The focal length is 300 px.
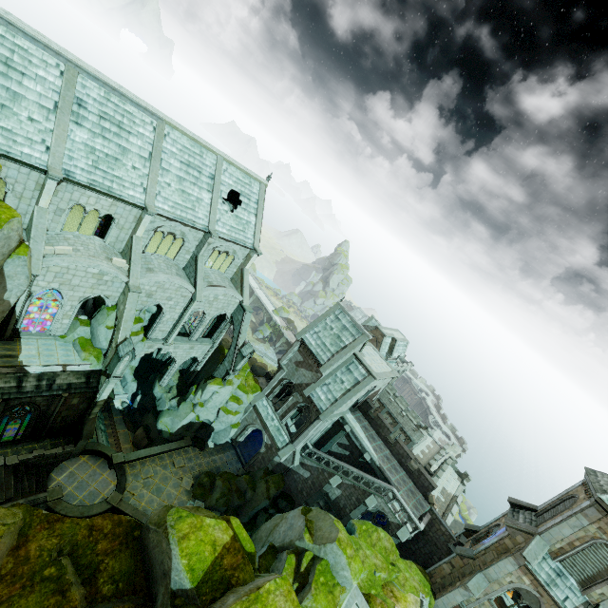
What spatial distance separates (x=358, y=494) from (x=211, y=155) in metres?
34.8

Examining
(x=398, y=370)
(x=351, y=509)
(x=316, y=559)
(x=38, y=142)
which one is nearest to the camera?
(x=316, y=559)

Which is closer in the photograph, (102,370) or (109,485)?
(102,370)

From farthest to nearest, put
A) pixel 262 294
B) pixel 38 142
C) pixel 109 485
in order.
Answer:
1. pixel 262 294
2. pixel 109 485
3. pixel 38 142

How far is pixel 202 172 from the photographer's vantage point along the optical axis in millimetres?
27844

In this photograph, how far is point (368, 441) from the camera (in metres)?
32.4

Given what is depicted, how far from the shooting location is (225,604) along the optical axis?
9.53m

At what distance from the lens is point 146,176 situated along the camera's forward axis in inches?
941

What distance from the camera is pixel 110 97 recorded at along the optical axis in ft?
71.1

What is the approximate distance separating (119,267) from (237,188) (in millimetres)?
14063

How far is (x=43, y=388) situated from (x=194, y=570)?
18743 mm

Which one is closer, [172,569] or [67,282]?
[172,569]

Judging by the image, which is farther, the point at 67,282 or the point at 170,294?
the point at 170,294

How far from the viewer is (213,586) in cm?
1034

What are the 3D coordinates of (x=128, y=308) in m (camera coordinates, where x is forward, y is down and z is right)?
(23.33, 0.33, -13.45)

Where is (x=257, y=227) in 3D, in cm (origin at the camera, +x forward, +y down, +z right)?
(3325, -836, -504)

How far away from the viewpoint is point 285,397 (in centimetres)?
3988

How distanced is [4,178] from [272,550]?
2741 centimetres

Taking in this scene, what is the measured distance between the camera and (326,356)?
32.0 metres

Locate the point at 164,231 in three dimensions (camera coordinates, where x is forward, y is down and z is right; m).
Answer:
(26.38, -6.31, -12.07)

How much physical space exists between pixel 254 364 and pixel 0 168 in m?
40.3

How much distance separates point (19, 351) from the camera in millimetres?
21109

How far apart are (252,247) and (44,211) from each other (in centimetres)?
1723
